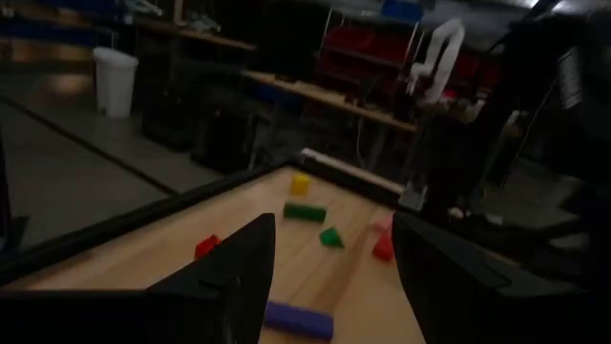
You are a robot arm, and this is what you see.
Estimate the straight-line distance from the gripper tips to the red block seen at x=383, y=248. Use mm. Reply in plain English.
The red block seen at x=383, y=248 sits 426 millimetres from the gripper's fingertips.

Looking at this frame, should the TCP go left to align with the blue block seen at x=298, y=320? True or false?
True

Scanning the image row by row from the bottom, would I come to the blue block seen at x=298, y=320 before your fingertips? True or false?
True.

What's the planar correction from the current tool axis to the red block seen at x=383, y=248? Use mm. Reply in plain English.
To line the gripper up with the red block seen at x=383, y=248 in its own frame, it should move 113 millimetres right and 232 millimetres down.

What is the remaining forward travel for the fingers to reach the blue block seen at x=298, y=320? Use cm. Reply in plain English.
Counting only the direction the gripper points, the blue block seen at x=298, y=320 is ahead of the jaw tips by 15.7 centimetres.

